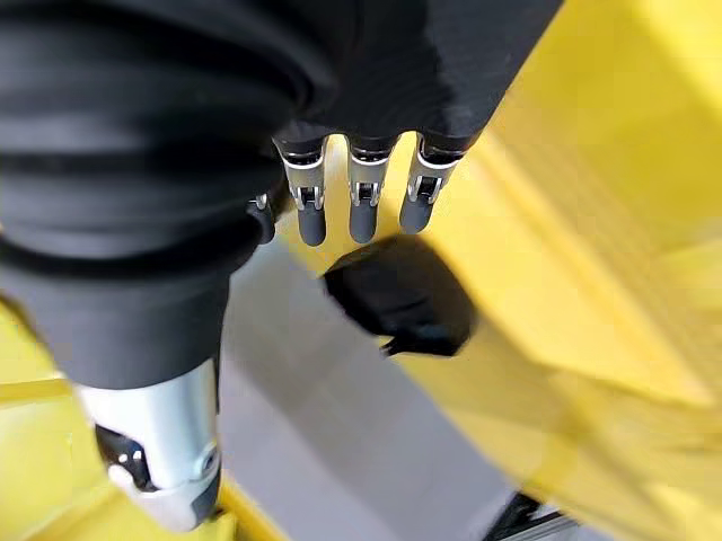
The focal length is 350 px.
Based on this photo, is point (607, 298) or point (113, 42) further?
point (607, 298)

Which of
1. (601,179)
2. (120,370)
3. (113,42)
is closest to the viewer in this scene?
(113,42)

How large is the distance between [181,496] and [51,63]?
87 mm

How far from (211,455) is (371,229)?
124 mm

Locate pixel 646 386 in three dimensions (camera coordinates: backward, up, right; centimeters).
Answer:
(-29.7, -8.2, 25.4)

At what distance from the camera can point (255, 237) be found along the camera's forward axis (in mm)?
66

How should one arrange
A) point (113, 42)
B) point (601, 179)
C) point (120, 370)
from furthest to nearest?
point (601, 179), point (120, 370), point (113, 42)

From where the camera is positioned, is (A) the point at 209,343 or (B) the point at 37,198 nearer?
(B) the point at 37,198

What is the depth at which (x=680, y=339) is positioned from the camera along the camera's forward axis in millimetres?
248

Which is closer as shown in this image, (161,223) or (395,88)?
(161,223)

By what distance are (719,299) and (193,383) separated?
0.971 feet

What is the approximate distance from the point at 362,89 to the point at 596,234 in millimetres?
234

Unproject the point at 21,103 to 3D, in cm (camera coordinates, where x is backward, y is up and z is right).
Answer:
(-3.8, 2.0, -3.5)

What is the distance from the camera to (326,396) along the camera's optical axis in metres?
0.786

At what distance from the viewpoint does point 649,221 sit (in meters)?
0.214

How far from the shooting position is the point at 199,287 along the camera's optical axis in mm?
58

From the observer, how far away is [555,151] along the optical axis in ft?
0.731

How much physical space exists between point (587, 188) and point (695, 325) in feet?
0.389

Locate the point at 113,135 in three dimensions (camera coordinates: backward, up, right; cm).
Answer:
(-4.2, 1.8, -2.7)

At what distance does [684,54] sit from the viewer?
0.521 ft

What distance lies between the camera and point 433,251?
1.248ft

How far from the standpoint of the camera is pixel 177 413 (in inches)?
2.84
